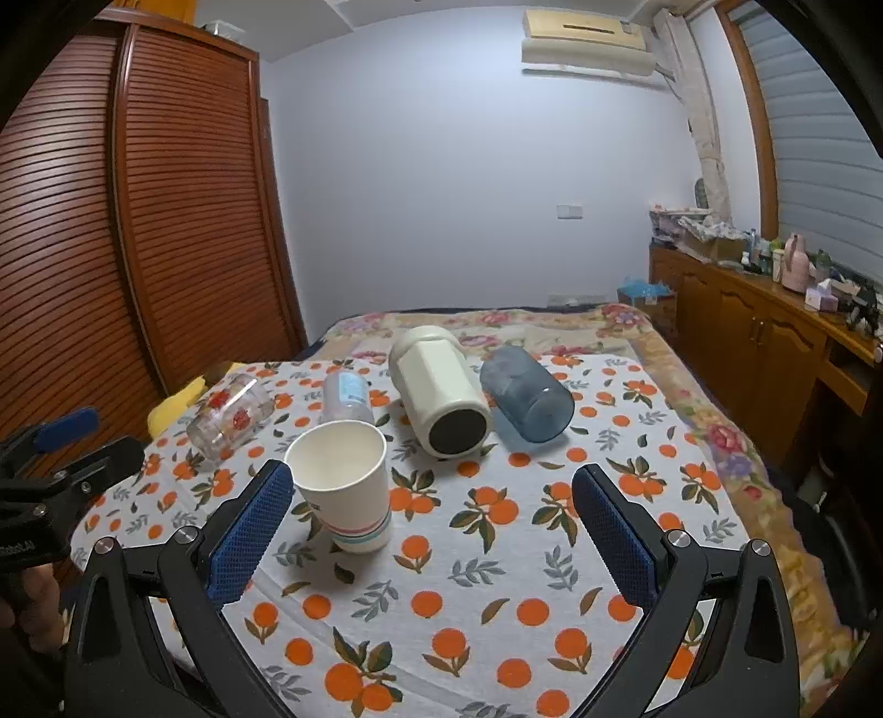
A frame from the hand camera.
The estimated width of the blue translucent cup at (x=525, y=394) is 63 mm.
The camera is separated from the cream cup at (x=439, y=391) by 296 mm.
The vector from the blue translucent cup at (x=525, y=394) to the cream cup at (x=439, y=391) has a length of 82 mm.
